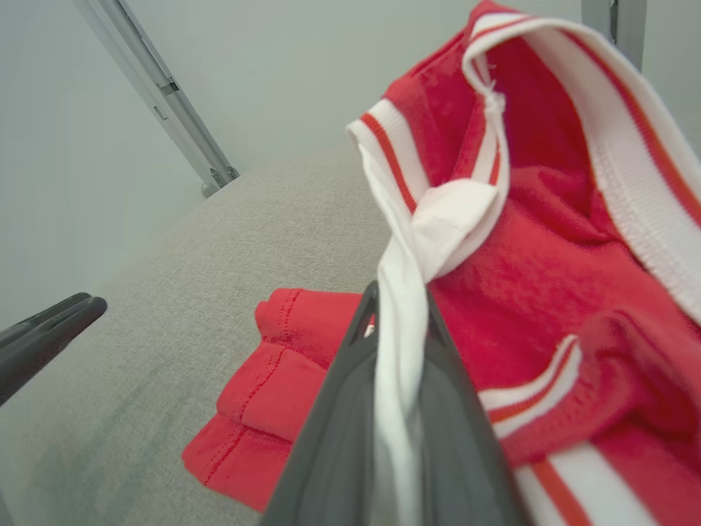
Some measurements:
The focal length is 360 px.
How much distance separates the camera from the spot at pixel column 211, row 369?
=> 0.253 m
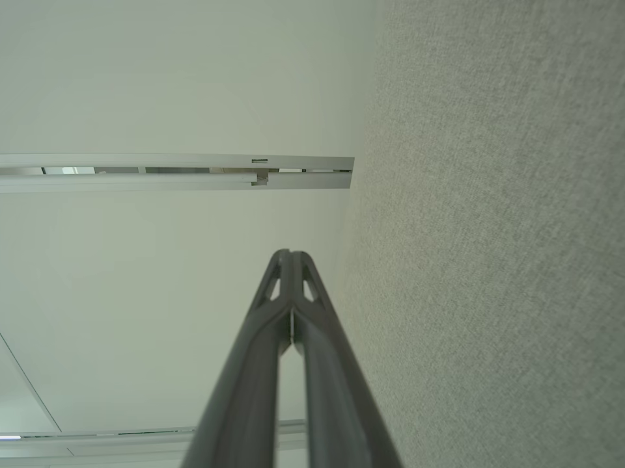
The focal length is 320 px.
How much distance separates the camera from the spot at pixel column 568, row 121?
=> 0.138 m
